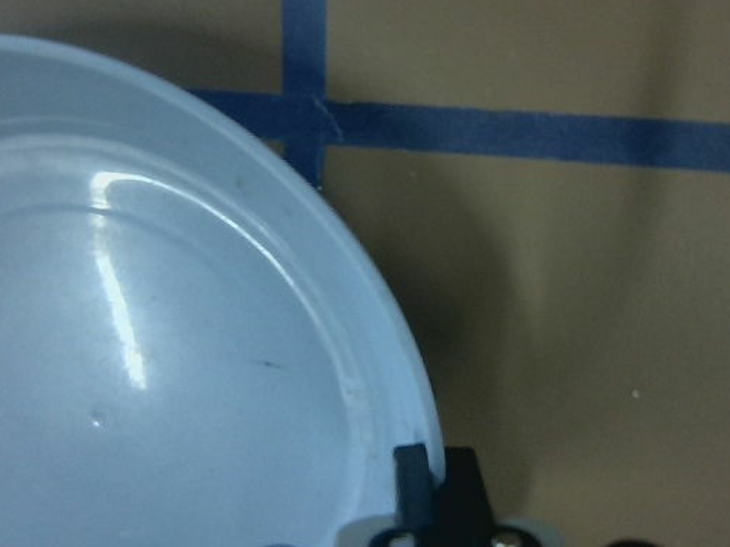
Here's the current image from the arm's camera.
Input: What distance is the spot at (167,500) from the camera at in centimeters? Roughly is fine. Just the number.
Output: 19
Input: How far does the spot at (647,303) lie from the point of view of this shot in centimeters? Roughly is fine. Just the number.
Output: 14
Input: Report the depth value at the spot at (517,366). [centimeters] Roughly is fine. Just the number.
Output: 15
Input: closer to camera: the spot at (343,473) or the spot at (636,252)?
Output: spot at (636,252)
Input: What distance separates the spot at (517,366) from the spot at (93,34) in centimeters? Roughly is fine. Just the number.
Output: 12
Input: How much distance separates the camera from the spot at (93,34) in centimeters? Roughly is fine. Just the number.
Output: 15
